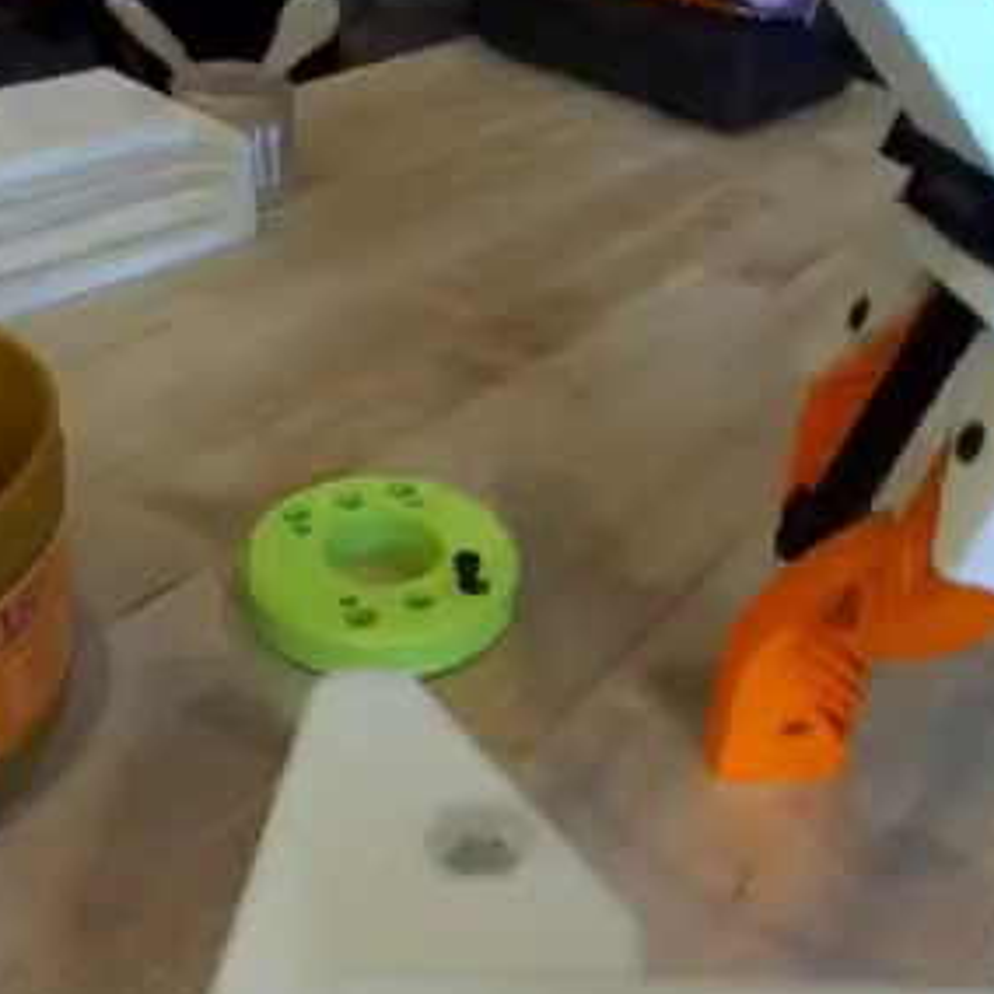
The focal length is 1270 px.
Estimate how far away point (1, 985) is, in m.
0.304
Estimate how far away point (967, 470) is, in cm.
29.4
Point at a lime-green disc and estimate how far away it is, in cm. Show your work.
Location: (379, 558)
Edges: (246, 570), (516, 579)
Size in pixels = sqrt((516 - 246)^2 + (579 - 570)^2) = 270 px
Physical size ≈ 8.5 cm
Distance = focal length * physical size / size in pixels = 1270 * 8.5 / 270 = 40.0 cm
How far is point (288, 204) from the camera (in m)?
0.675
